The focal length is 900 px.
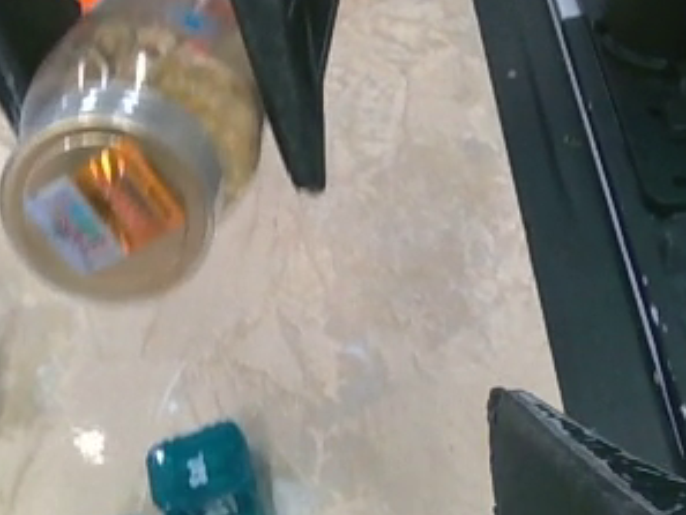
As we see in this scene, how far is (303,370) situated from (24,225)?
23.7cm

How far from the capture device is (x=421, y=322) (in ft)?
1.278

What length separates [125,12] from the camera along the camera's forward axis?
186mm

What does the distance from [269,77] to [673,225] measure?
0.250 metres

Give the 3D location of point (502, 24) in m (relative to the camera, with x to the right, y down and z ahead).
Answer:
(0.083, -0.122, 0.481)

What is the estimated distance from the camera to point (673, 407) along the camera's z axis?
0.348m

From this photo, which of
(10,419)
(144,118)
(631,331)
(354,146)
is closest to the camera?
(144,118)

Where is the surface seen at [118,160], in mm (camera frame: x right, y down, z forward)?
(-39, -17, 154)

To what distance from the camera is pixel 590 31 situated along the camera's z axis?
17.94 inches

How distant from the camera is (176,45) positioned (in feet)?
0.577

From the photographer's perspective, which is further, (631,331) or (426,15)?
(426,15)

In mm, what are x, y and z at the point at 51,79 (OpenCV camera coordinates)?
(-58, -35, 175)

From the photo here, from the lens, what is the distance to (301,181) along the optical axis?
0.676ft

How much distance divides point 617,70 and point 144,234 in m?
0.325

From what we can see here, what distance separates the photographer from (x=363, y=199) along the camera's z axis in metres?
0.433

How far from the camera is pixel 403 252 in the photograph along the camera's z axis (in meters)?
0.411

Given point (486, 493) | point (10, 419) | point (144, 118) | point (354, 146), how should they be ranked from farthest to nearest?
point (354, 146), point (10, 419), point (486, 493), point (144, 118)

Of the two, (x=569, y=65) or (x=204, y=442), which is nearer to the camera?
(x=204, y=442)

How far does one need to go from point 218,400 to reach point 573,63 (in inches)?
9.40

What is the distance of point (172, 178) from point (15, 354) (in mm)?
301

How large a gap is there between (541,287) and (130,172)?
26.4 cm

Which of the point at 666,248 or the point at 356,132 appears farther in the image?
the point at 356,132

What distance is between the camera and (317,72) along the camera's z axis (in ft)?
0.675
